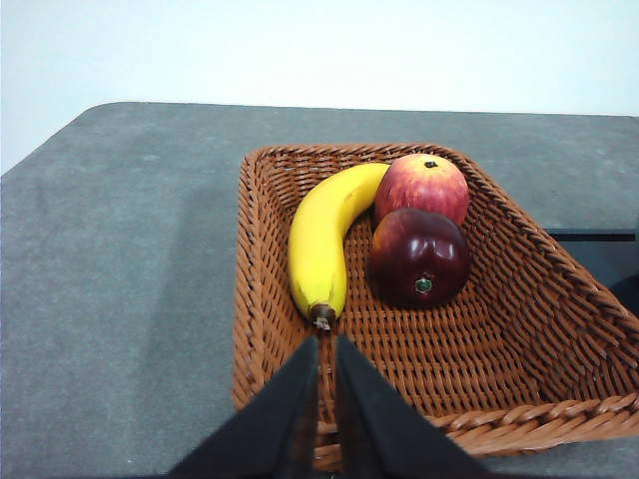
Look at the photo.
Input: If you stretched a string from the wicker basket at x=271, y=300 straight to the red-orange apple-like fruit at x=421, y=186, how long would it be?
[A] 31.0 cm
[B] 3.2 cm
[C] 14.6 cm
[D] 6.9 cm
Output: [C] 14.6 cm
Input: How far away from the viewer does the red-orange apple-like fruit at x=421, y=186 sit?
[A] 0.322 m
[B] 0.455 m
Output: [A] 0.322 m
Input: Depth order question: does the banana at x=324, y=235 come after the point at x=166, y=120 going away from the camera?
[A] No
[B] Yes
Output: [A] No
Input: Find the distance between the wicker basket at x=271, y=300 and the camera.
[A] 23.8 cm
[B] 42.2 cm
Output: [A] 23.8 cm
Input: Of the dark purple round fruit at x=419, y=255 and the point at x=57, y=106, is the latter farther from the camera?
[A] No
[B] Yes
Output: [B] Yes
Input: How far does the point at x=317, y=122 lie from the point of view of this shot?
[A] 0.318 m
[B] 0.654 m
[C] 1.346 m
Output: [B] 0.654 m
